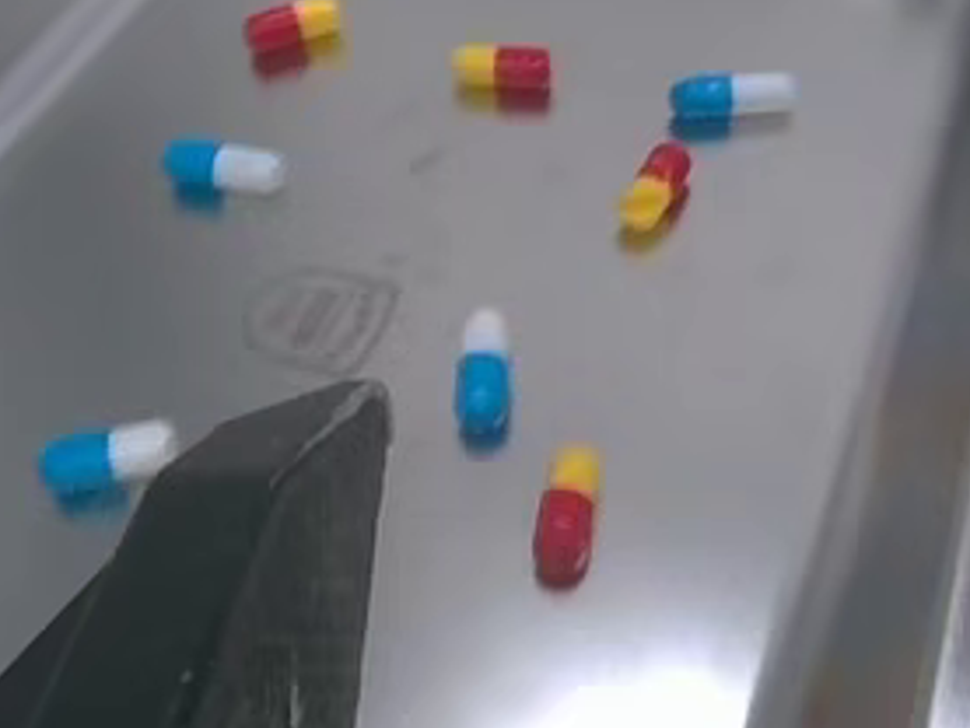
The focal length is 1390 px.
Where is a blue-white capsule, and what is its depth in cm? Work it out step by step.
Location: (99, 460)
Edges: (40, 475), (176, 441)
Size in the image = √((176 − 40)² + (475 − 441)²) = 140 px
Actual size ≈ 1.9 cm
Depth = focal length × actual size / size in the image = 1390 × 1.9 / 140 = 18.9 cm
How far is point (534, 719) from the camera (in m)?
0.175
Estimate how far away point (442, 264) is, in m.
0.227
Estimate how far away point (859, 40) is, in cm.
26.4
